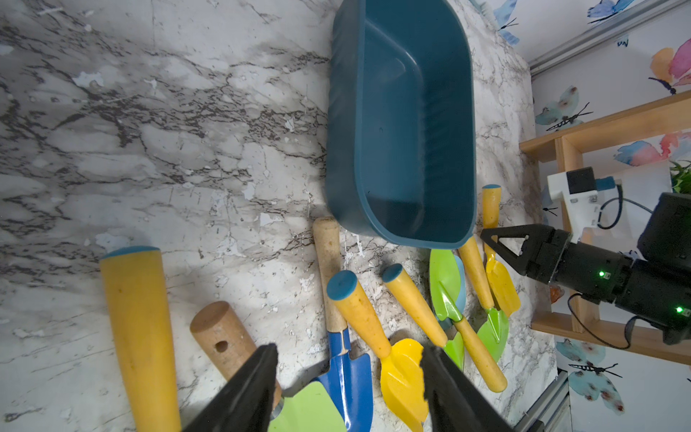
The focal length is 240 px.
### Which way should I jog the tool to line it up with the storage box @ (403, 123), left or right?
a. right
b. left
a. right

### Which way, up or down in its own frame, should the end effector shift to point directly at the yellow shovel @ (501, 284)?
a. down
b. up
a. down

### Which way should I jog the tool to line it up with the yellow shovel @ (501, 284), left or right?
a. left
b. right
b. right

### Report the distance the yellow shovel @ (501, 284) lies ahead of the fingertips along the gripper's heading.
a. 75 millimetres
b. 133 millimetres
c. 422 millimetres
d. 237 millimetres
d. 237 millimetres

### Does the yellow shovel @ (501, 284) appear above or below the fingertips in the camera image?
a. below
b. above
b. above

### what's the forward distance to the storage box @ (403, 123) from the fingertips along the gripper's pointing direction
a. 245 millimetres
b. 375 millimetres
a. 245 millimetres

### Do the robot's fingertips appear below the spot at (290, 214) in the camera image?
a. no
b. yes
b. yes

